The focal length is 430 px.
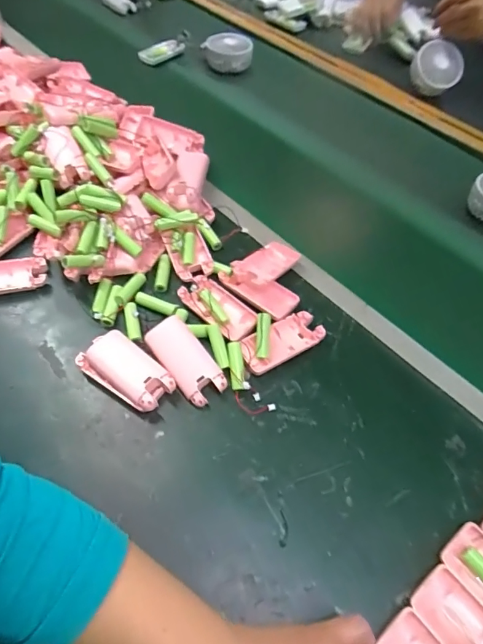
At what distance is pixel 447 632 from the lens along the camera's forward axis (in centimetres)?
33.3

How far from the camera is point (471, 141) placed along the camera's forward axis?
2.354 ft

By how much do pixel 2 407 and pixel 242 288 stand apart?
0.284 metres

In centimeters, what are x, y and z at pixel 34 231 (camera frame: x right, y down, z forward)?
(-26.5, -11.5, 55.5)

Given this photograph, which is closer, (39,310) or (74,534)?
(74,534)

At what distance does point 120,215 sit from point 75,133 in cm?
14.7

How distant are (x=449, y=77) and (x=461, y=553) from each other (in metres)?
0.780

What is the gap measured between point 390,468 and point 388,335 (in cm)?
14.9

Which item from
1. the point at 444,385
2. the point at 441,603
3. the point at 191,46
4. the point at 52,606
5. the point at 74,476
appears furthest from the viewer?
the point at 191,46

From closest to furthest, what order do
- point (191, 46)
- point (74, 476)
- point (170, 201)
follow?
point (74, 476)
point (170, 201)
point (191, 46)

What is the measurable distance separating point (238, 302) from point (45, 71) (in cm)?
56.2

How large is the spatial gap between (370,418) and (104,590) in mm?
280

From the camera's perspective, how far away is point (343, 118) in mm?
779

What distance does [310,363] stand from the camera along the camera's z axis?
467mm

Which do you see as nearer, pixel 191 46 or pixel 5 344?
pixel 5 344

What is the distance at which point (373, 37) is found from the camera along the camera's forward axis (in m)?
0.872

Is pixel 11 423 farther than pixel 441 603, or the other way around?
pixel 11 423

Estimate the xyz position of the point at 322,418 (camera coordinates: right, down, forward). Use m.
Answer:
(0.082, 0.097, 0.436)

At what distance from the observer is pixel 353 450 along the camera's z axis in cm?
41.9

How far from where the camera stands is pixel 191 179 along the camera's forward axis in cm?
61.0

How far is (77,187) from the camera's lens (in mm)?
548

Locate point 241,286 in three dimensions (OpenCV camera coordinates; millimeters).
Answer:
(0, -42, 522)

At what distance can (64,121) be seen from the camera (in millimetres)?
572
